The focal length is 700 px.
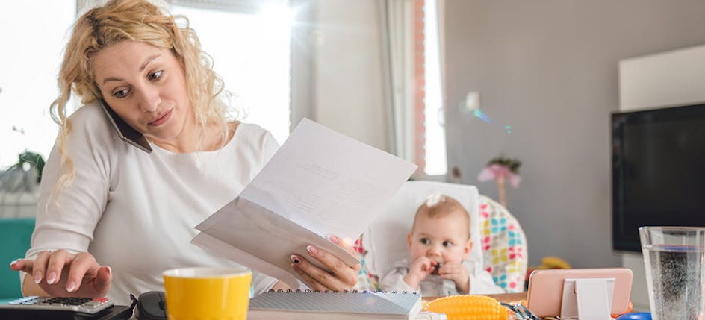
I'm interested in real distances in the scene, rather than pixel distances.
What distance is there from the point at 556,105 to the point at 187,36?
2.47 meters

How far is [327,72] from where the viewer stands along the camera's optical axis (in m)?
4.82

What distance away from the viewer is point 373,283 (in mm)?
1997

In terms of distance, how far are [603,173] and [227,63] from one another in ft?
8.09

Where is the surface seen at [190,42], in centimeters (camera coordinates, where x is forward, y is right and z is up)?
(140, -33, 24)

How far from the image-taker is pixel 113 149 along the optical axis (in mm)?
1301

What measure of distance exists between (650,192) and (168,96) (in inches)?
80.6

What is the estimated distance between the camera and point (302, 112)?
484 cm

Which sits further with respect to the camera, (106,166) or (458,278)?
(458,278)

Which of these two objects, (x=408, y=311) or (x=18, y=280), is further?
(x=18, y=280)

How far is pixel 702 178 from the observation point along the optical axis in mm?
2499

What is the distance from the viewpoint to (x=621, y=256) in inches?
119

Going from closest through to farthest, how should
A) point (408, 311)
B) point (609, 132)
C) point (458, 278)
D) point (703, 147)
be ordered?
point (408, 311) < point (458, 278) < point (703, 147) < point (609, 132)

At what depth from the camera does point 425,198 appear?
2109 millimetres

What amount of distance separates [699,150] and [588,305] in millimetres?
1725

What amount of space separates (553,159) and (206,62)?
241 centimetres

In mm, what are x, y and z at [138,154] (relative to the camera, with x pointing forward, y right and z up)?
(1328, -410, 10)

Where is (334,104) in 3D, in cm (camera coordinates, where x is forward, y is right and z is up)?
(482, -13, 38)

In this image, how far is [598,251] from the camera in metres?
3.21

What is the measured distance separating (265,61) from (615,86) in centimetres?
239

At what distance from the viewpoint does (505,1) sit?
12.6ft

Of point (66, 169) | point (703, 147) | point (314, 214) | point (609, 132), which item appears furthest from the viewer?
point (609, 132)

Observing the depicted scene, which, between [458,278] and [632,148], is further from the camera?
[632,148]
